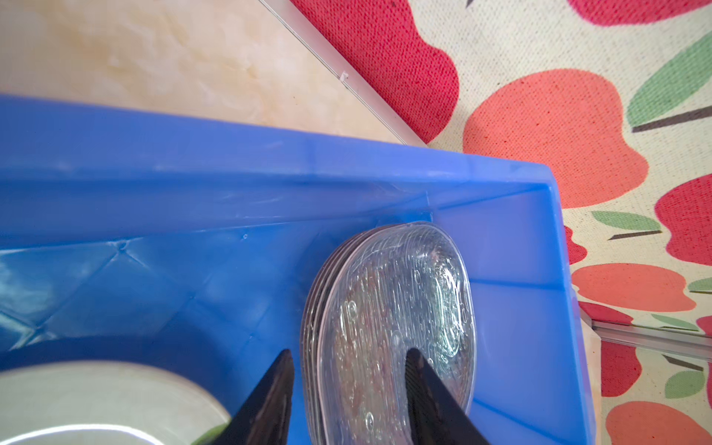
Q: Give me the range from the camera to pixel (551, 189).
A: 0.159 metres
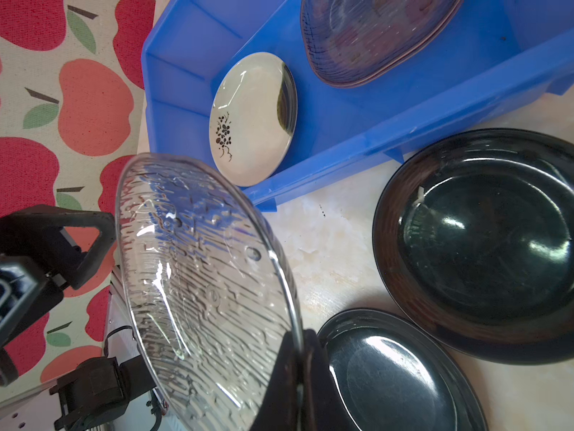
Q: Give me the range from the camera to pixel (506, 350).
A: 0.157 metres
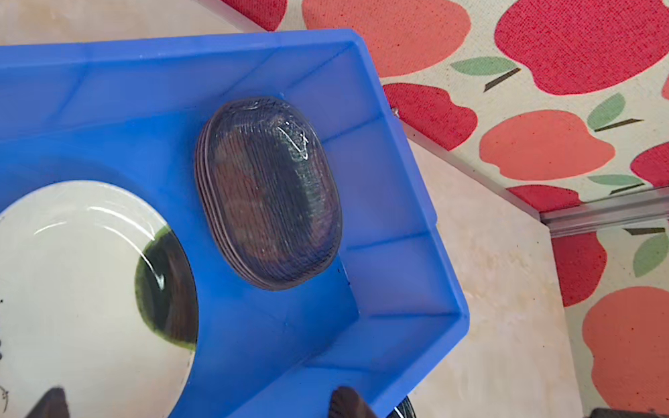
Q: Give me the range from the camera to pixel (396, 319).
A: 0.430 metres
